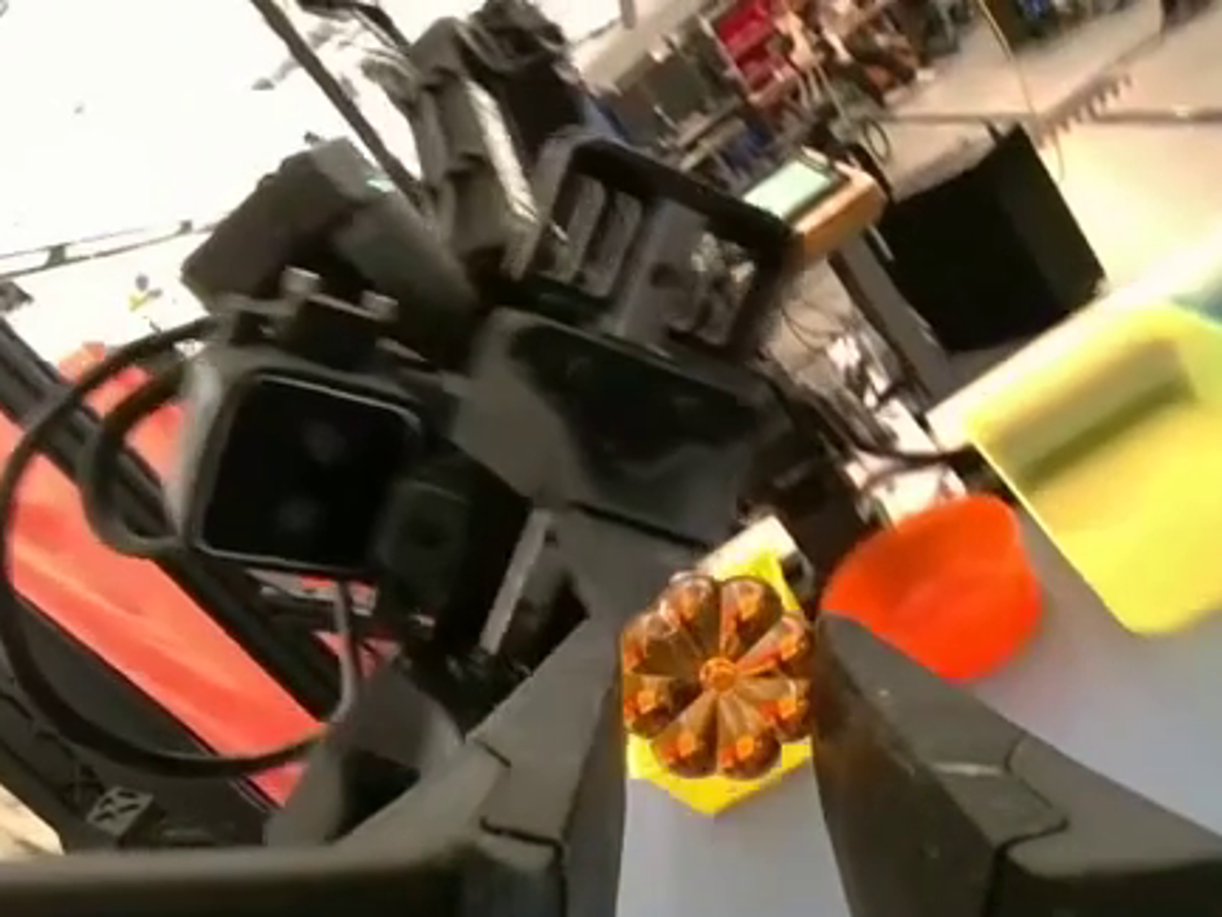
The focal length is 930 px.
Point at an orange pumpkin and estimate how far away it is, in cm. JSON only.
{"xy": [718, 650], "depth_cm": 10.2}
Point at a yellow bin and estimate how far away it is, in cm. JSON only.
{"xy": [1164, 441], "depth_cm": 50.5}
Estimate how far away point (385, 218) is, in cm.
25.2
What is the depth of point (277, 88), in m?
3.65
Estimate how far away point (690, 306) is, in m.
0.20
